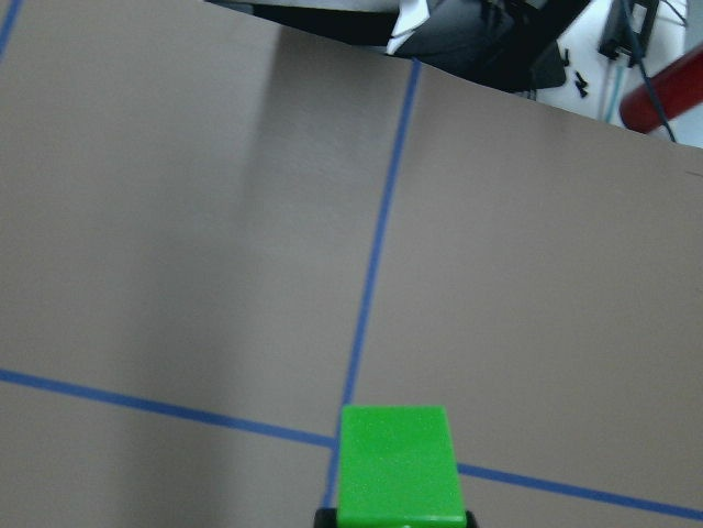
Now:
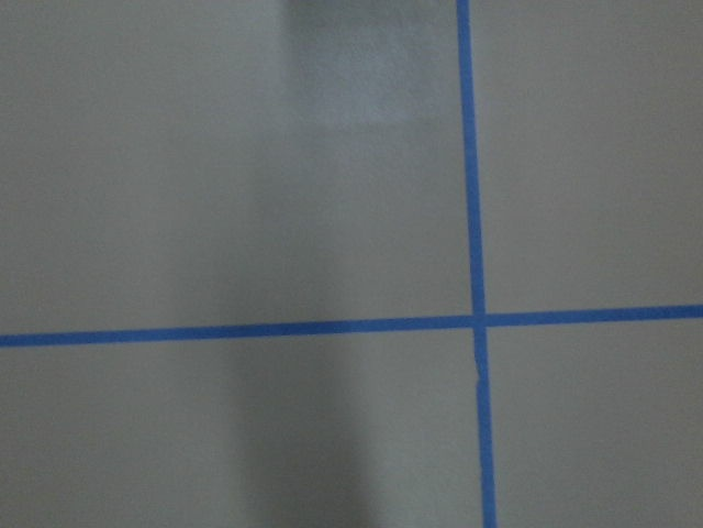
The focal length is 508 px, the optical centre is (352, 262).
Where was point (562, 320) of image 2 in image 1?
hidden
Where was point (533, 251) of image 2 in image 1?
[392, 396]
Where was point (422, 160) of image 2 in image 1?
[327, 302]
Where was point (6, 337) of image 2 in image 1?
out of view
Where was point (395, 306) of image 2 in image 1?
[275, 415]
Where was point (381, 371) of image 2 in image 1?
[249, 467]
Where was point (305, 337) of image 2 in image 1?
[194, 424]
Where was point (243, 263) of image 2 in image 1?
[158, 349]
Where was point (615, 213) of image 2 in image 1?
[459, 382]
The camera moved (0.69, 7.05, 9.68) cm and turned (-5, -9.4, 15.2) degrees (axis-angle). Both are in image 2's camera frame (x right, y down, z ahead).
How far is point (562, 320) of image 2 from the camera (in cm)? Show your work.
In image 1: hidden, so can't triangulate
Estimated depth ≈ 38.1 cm
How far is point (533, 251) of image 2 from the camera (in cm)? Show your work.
In image 1: (392, 396)
Lens distortion: small
Corrected for the turn = (392, 396) rotated by (5, 9.4, -15.2) degrees = (504, 327)
Disparity in y = 327 − 251 = 76 px
Pixels from centre = 327 − 262 = 65 px
Depth = (focal length × move down − pixels from centre × move ahead) / disparity = (508 × 7.05 − 65 × 9.68) / 76 = (3581.4 − 629.2) / 76 = 2952.2 / 76 = 38.8 cm
